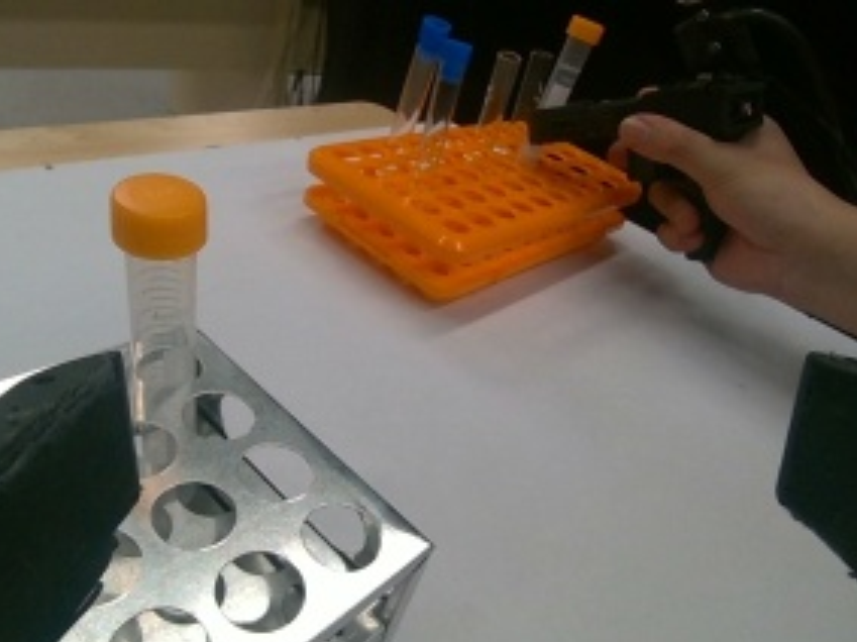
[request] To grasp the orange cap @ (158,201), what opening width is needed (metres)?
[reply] 0.019m
